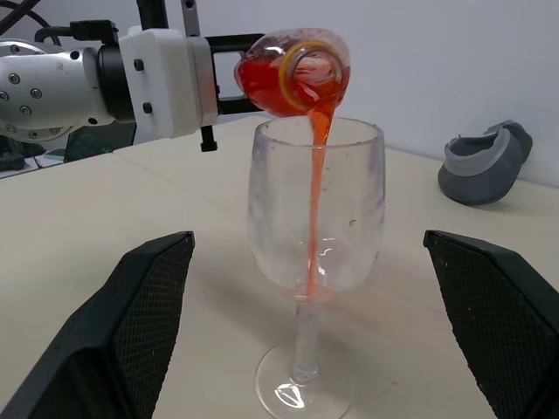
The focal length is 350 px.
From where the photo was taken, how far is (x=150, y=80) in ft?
0.546

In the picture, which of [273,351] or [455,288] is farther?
[273,351]

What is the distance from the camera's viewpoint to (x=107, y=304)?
0.205 ft

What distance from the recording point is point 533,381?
0.201ft

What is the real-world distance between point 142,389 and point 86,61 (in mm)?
198

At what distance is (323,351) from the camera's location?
0.245m

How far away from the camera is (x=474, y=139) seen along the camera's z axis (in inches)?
17.20

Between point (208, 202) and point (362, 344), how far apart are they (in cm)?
27.1

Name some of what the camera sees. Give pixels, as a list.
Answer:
- wine glass (315, 262)
- red drink (317, 197)

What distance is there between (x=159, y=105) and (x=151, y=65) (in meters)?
0.018

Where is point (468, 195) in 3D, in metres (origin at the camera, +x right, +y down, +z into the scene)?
(0.229, -0.015, 0.404)

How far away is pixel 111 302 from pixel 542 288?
0.271ft

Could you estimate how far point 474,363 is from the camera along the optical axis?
8.1 centimetres

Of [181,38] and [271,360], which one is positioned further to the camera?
[271,360]

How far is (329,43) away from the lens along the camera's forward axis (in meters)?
0.160

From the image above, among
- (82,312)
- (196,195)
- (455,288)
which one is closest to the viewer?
(82,312)

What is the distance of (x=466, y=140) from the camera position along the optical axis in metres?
0.445

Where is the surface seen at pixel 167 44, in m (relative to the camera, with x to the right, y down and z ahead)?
(-0.049, -0.075, 0.157)
